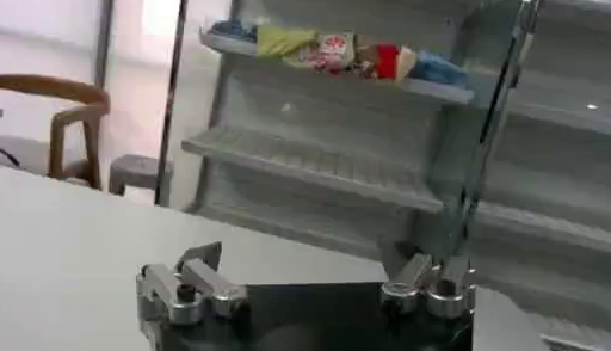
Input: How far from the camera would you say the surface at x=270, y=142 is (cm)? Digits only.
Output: 156.2
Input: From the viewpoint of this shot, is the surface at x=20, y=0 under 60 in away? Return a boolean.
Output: false
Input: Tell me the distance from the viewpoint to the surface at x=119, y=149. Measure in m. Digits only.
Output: 2.015
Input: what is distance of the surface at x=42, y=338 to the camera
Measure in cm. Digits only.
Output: 34.1
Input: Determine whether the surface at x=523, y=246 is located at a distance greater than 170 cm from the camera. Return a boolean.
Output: false
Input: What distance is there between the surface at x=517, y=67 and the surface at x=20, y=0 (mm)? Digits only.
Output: 2261
